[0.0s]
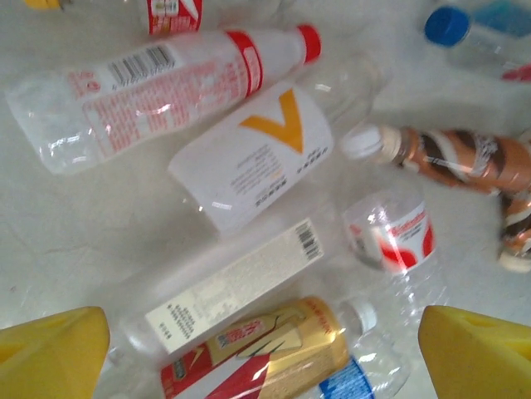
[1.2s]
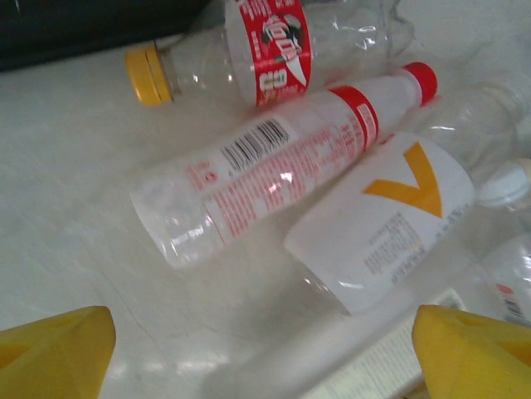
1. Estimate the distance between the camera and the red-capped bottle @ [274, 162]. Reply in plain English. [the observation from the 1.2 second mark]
Close to 170 mm.
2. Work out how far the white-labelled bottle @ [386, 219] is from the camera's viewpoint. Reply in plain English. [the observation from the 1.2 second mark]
171 mm, roughly.
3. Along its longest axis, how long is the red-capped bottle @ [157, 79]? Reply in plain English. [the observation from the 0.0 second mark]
Approximately 203 mm.
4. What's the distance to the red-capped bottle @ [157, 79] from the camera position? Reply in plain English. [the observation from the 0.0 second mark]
About 183 mm from the camera.
